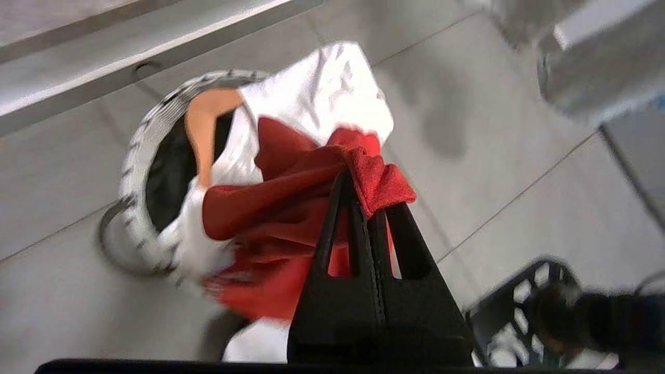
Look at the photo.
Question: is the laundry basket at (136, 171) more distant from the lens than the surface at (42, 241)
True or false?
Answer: false

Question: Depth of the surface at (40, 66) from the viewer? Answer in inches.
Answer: It's about 22.5 inches away.

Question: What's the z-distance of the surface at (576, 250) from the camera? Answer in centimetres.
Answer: The depth is 118.5 centimetres.

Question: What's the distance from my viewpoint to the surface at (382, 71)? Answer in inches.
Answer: Somewhere near 41.8 inches.

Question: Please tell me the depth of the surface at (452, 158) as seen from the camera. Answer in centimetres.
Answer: 109.4 centimetres from the camera.

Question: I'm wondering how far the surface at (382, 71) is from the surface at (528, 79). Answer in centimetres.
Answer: 60.7 centimetres or so.

